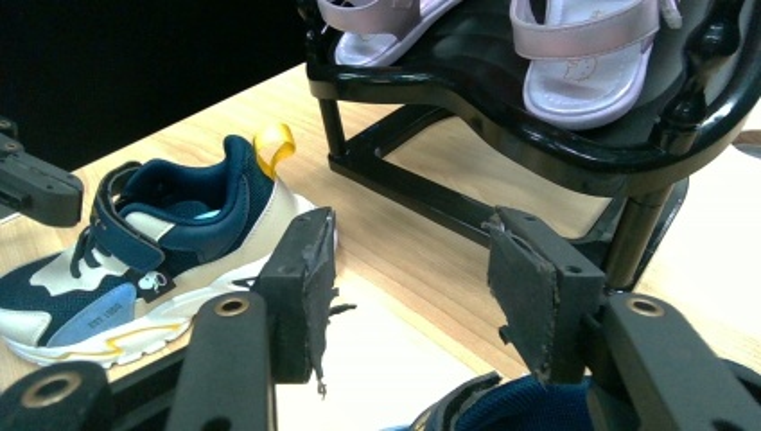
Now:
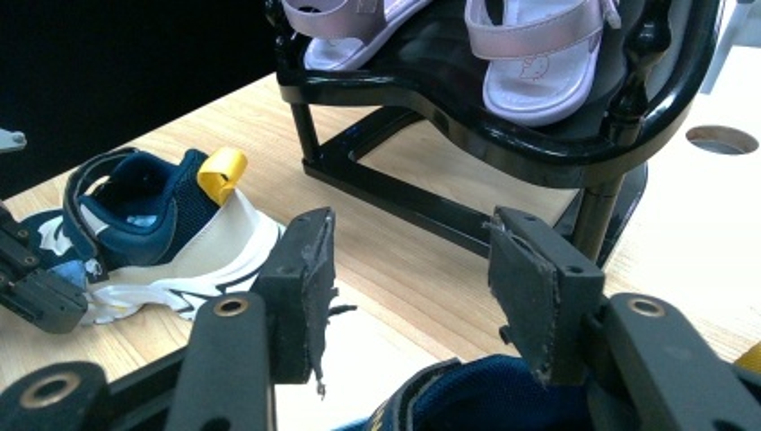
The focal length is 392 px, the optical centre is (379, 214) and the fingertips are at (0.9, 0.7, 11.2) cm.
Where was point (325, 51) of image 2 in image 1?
[357, 46]
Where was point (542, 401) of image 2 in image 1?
[586, 421]
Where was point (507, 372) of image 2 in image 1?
[551, 392]
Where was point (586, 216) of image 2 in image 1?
[627, 225]
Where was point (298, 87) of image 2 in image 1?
[329, 82]
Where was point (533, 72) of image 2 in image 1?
[579, 73]
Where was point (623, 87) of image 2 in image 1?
[681, 92]
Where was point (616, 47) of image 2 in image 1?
[672, 49]
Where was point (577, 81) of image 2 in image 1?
[626, 84]
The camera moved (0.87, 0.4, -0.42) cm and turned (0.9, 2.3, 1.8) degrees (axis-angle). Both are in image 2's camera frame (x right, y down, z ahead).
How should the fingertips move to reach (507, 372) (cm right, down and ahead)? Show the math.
Same point in image 1: (551, 392)
Lens distortion: small
Corrected for the turn = (551, 392) rotated by (-0.9, -2.3, -1.8) degrees = (539, 391)
Shift in x = 539 - 507 = 32 px
Pixels from centre = 539 - 379 = 160 px
Depth = (focal length · move right - pixels from centre · move ahead) / shift = (392 · 0.87 - 160 · (-0.42)) / 32 = (341.04 - (-67.2)) / 32 = 408.24 / 32 = 12.8 cm
Right of the camera = (x - centre x) · depth / focal length = (507 - 379) · 12.8 / 392 = 4.2 cm
Down from the camera = (y - centre y) · depth / focal length = (372 - 214) · 12.8 / 392 = 5.2 cm
Offset = (right, down, depth) - fingertips = (4.2, 5.2, 12.8) - (0.9, 0.7, 11.2) = (3.3, 4.5, 1.6) cm
Would the fingertips close on that exact spot? no
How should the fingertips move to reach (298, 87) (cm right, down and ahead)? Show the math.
Same point in image 1: (329, 82)
Lens distortion: small
Corrected for the turn = (329, 82) rotated by (-0.9, -2.3, -1.8) degrees = (309, 90)
Shift in x = 309 - 298 = 11 px
Pixels from centre = 309 - 379 = -70 px
Depth = (focal length · move right - pixels from centre · move ahead) / shift = (392 · 0.87 - (-70) · (-0.42)) / 11 = (341.04 - 29.4) / 11 = 311.64 / 11 = 28.3 cm
Right of the camera = (x - centre x) · depth / focal length = (298 - 379) · 28.3 / 392 = -5.8 cm
Down from the camera = (y - centre y) · depth / focal length = (87 - 214) · 28.3 / 392 = -9.2 cm
Offset = (right, down, depth) - fingertips = (-5.8, -9.2, 28.3) - (0.9, 0.7, 11.2) = (-6.7, -9.9, 17.1) cm
Would the fingertips close on that exact spot? no
